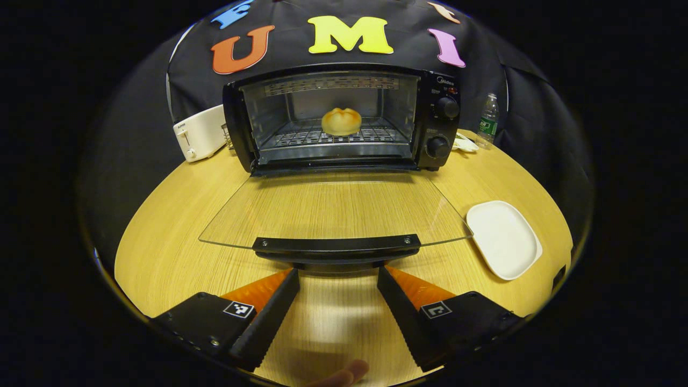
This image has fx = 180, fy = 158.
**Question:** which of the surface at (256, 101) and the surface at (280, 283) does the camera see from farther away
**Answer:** surface at (256, 101)

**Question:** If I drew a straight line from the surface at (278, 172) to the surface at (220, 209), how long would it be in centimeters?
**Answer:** 11.0

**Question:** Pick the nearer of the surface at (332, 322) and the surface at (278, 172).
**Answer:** surface at (332, 322)

